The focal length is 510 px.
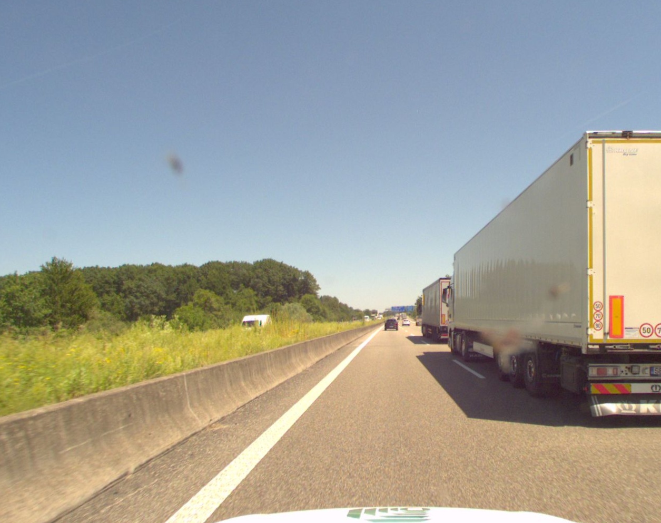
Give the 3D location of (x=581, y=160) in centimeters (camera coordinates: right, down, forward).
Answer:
(353, -139, 696)

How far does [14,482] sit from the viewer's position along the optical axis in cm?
393

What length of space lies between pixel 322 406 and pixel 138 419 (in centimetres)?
371

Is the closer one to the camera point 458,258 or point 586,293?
point 586,293

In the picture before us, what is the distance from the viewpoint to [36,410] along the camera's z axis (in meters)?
4.34

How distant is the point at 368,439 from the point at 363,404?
107 inches

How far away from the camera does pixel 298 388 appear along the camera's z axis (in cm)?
1144

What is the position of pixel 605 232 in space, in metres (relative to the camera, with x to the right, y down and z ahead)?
(3.45, -0.36, 6.10)

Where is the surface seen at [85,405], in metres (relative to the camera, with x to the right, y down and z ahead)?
(-2.27, 1.35, 4.96)

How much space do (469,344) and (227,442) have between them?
38.9 feet

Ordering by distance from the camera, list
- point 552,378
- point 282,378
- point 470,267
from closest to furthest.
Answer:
1. point 552,378
2. point 282,378
3. point 470,267

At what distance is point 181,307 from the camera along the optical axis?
7469 cm

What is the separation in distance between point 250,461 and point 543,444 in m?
3.33

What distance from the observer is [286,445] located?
20.3 feet

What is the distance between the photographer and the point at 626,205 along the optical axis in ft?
18.5

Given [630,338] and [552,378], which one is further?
[552,378]

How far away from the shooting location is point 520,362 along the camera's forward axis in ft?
33.6

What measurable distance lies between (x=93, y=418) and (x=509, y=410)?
236 inches

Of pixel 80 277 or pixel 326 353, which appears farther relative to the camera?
pixel 80 277

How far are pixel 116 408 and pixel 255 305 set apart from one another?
41.8ft

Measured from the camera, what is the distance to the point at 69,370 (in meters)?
6.10

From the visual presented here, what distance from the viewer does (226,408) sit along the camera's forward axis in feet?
27.0

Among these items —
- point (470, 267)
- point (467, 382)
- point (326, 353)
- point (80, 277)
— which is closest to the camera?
point (467, 382)
